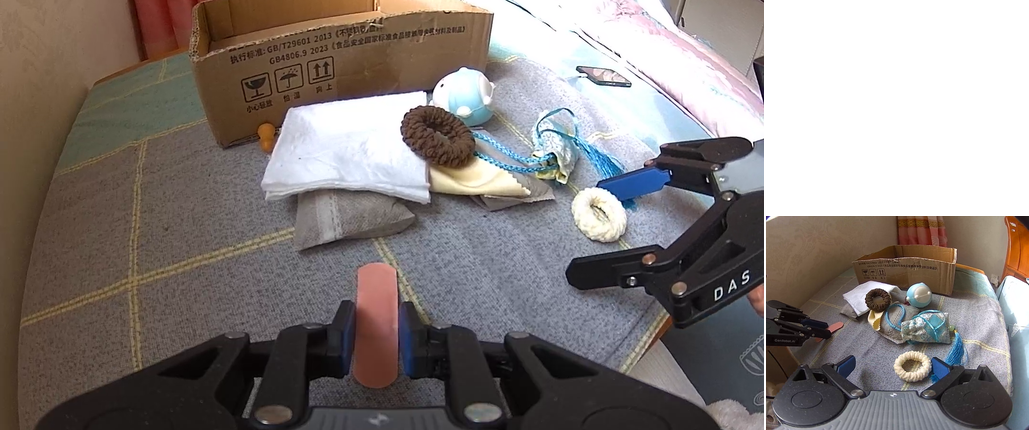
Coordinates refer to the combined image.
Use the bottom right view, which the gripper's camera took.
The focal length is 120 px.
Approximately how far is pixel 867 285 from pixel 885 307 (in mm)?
108

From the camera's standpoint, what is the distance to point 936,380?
129 mm

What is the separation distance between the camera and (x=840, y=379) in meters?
0.07

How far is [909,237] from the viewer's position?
2.264 feet

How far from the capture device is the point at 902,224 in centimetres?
63.3

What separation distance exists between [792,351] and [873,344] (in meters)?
0.19

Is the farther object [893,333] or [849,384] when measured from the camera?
[893,333]

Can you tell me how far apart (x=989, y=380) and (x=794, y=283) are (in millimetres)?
508

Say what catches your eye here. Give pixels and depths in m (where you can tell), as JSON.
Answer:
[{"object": "brown ring", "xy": [877, 300]}, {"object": "patterned blue pouch", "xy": [926, 329], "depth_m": 0.161}, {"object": "grey cloth bag", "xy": [896, 321], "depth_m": 0.188}, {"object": "cream knitted ring", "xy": [912, 366]}, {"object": "round blue toy", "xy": [919, 295], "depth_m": 0.200}, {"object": "folded white cloth", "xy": [858, 296], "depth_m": 0.237}]

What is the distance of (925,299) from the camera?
0.20m

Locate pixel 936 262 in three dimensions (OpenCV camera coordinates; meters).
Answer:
(0.082, -0.125, 0.197)

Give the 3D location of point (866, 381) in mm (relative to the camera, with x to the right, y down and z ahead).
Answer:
(-35, 68, 145)

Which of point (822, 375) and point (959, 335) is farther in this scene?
point (959, 335)

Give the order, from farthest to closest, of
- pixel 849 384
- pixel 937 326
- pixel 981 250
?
pixel 981 250 → pixel 937 326 → pixel 849 384

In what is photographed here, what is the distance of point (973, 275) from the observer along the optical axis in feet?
1.04

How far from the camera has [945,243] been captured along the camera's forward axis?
73.7 centimetres

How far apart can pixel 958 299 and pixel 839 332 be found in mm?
251

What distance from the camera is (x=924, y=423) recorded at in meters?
0.04
